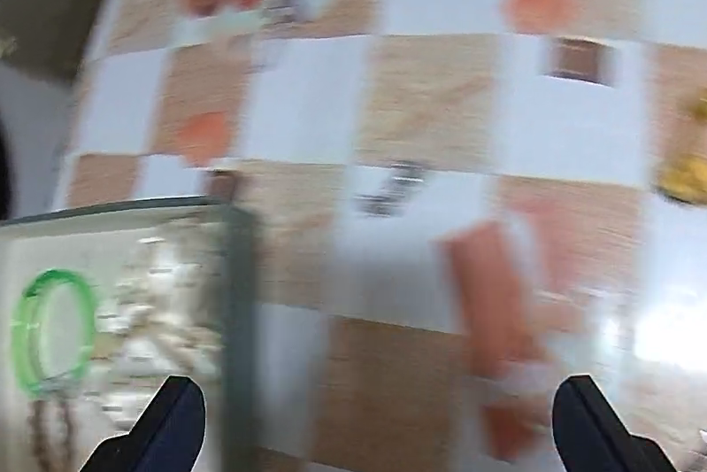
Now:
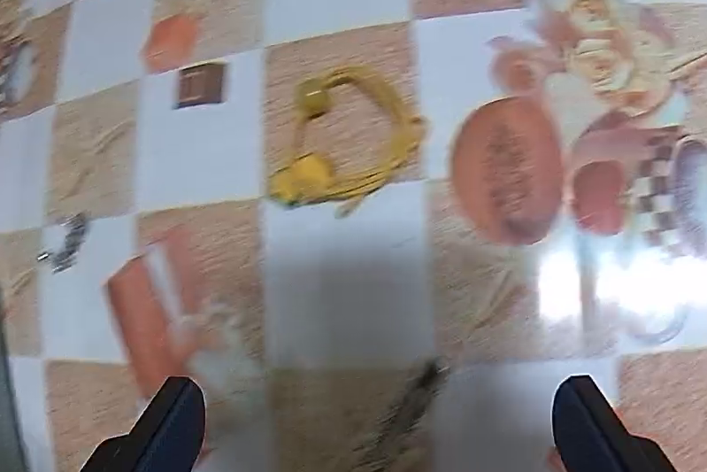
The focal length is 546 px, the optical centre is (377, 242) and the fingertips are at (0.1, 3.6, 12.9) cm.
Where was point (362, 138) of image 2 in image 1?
out of view
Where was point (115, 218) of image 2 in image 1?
[464, 174]
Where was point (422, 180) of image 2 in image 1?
out of view
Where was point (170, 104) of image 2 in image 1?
[540, 69]
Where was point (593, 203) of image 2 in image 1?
out of view
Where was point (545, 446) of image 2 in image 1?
out of view
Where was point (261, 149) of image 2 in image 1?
[646, 141]
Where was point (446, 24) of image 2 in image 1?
out of view
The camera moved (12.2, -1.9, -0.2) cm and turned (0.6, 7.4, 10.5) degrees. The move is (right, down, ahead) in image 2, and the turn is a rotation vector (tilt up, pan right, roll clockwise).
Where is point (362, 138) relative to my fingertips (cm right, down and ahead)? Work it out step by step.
Same point in image 1: out of view, so can't triangulate
Estimated depth ~ 20.5 cm
Right of the camera = (x - centre x) * depth / focal length = (362 - 377) * 20.5 / 546 = -0.6 cm
Down from the camera = (y - centre y) * depth / focal length = (138 - 242) * 20.5 / 546 = -3.9 cm
Offset = (right, down, depth) - fingertips = (-0.6, -3.9, 20.5) - (0.1, 3.6, 12.9) = (-0.7, -7.5, 7.6) cm
If I closed now, would that point be between the fingertips? no
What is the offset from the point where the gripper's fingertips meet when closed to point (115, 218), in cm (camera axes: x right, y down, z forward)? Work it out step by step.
Same point in image 1: (464, 174)
Lens distortion: too large to triangulate
Estimated depth ~ 23.0 cm
Right of the camera ~ -12.0 cm
Down from the camera ~ -1.1 cm
Offset = (right, down, depth) - fingertips = (-12.0, -1.1, 23.0) - (0.1, 3.6, 12.9) = (-12.1, -4.7, 10.1) cm
If I closed now, would that point be between the fingertips? no
